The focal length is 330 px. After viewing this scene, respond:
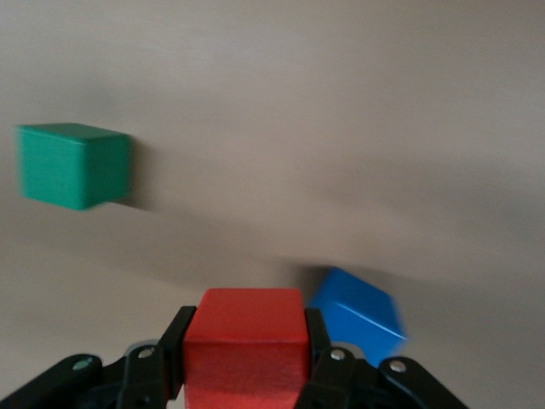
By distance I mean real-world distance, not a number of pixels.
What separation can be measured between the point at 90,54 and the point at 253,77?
0.398ft

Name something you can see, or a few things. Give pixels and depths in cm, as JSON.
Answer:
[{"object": "red block", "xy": [244, 349], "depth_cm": 12.5}, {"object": "blue cube", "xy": [357, 316], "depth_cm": 20.1}, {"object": "green cube", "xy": [72, 164], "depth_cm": 20.4}]

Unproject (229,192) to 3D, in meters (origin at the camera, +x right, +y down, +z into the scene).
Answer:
(-0.033, -0.010, 0.244)

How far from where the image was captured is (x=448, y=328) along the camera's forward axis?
24.1cm

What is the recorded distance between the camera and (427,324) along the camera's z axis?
24.3 cm

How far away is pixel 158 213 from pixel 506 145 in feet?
0.806

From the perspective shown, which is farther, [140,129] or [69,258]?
[69,258]

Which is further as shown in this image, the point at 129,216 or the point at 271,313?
the point at 129,216

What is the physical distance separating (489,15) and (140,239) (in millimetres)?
281

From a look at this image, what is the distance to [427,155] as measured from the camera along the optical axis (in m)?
0.213

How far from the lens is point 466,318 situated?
0.236m

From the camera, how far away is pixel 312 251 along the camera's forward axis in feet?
0.801

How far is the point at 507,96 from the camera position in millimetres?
196

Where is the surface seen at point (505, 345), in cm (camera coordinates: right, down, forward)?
(16.7, 10.1, 23.7)

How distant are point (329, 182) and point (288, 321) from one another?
0.116 m

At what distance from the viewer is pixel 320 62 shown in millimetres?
210

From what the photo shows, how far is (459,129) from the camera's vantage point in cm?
20.5

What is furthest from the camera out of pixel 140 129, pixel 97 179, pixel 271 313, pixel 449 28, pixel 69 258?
pixel 69 258
